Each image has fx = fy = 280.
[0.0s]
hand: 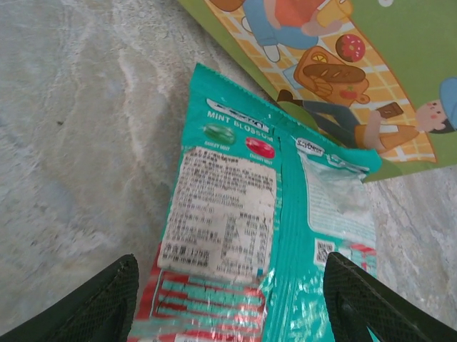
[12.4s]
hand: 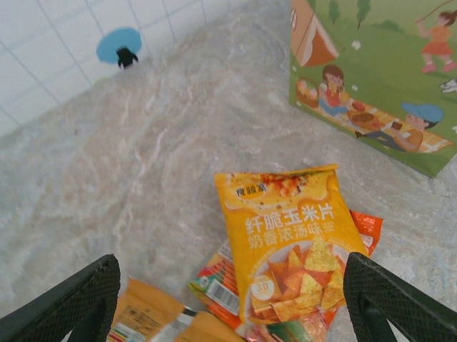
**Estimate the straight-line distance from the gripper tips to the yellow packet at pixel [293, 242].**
17.5 cm.

